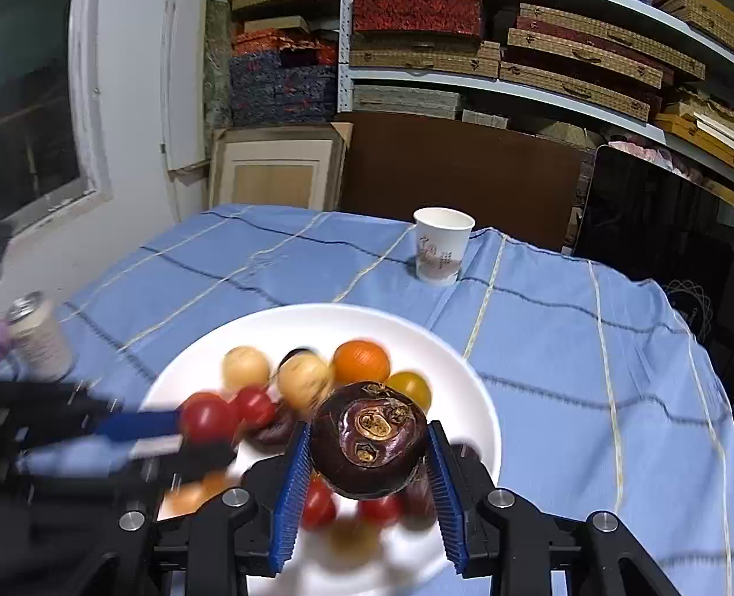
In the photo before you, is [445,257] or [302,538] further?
[445,257]

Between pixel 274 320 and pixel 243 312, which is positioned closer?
pixel 274 320

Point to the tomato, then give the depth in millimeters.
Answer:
[207,417], 172 millimeters

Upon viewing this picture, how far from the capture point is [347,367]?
0.26 meters

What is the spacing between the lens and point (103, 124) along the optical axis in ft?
3.09

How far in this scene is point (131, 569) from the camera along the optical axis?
0.04 metres

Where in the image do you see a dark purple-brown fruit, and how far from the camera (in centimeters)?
(368, 444), 10.2 centimeters

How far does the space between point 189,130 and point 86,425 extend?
158.0 cm

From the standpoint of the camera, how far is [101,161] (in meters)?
1.01

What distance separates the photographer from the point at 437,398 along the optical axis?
26.9cm

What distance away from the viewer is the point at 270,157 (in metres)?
1.33

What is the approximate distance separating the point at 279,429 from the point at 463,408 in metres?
0.13

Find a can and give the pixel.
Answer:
(40, 337)

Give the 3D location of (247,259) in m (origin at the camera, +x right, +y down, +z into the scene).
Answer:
(-0.168, -0.057, 0.486)

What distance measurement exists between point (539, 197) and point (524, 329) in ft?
2.96

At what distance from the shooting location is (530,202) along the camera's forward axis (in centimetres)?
109.8

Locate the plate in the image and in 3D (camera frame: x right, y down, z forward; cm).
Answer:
(461,386), at (7.3, 6.7, 26.1)

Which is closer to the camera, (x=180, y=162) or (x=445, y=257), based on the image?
(x=445, y=257)

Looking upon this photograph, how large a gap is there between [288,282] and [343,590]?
1.156ft

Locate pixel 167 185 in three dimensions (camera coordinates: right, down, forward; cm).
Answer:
(-84.9, -50.9, 132.0)

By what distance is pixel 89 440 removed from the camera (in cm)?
21.9
